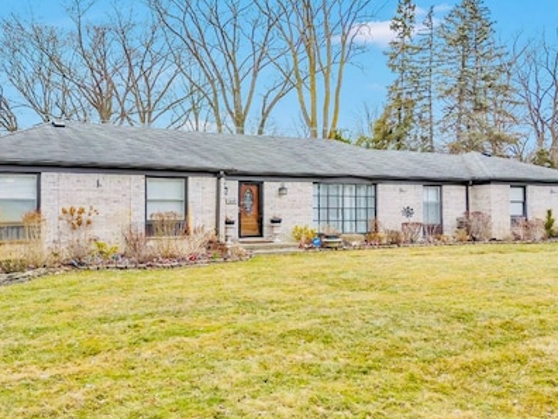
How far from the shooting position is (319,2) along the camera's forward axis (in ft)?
98.3

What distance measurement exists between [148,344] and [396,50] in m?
35.0

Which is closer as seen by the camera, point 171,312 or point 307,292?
point 171,312

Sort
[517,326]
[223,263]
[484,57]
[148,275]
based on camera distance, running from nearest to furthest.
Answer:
[517,326]
[148,275]
[223,263]
[484,57]

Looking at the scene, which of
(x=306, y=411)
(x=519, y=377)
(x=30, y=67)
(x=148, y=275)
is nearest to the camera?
(x=306, y=411)

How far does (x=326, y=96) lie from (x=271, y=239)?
53.3 feet

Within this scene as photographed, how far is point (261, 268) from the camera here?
11.1 m

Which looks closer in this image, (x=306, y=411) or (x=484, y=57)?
(x=306, y=411)

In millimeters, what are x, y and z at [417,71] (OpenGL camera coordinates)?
(9437, 9429, -36097)

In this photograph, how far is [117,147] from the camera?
14.6 metres

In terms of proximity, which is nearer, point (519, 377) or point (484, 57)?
point (519, 377)

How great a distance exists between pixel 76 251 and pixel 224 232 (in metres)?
4.44

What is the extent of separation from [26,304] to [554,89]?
126 ft

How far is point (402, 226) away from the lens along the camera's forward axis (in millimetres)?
17956

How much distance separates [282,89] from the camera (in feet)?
101

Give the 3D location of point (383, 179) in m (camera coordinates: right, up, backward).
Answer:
(3.56, 1.00, -17.90)

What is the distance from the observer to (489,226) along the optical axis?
19.0 meters

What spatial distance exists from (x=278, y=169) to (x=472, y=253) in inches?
239

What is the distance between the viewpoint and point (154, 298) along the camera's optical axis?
7762 mm

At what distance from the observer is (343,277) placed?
9716mm

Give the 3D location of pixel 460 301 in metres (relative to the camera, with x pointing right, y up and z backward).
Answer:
(2.60, -1.32, -7.58)

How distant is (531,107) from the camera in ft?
123

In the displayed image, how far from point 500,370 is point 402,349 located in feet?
3.09
